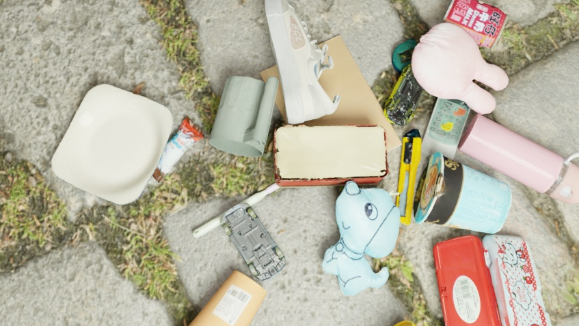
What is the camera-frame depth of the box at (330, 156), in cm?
93.3
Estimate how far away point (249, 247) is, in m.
0.913
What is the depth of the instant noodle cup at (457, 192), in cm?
93.4
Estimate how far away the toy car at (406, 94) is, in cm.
99.6
